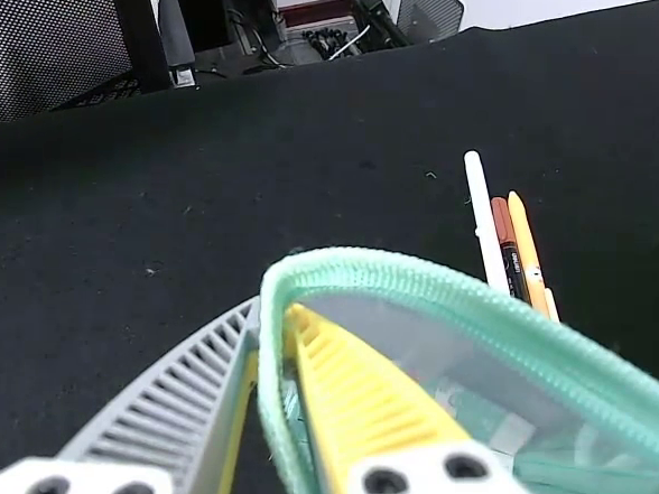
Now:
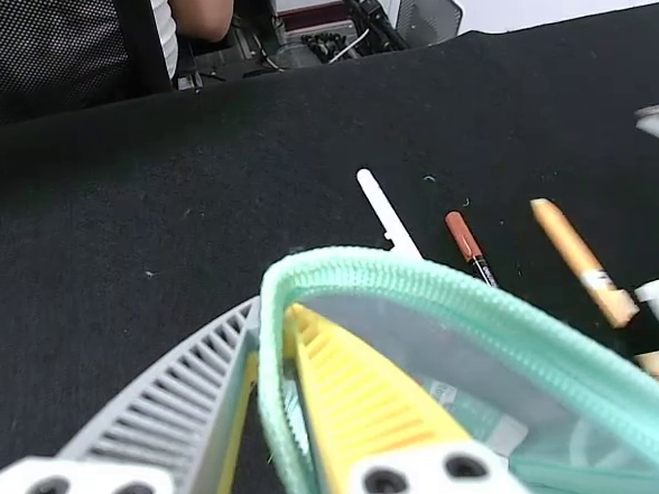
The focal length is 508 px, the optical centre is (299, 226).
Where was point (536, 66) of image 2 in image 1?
[539, 63]
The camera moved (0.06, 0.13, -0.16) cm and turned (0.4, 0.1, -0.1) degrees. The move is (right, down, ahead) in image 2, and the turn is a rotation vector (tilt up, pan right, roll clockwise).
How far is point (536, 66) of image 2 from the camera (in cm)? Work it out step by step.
Match in image 1: (539, 63)
Lens distortion: small
With the camera's turn undone = (539, 63) rotated by (-0.4, -0.1, 0.1) degrees = (538, 67)
Shift in x = 538 - 536 = 2 px, too small to triangulate
Estimated depth: about 39.7 cm
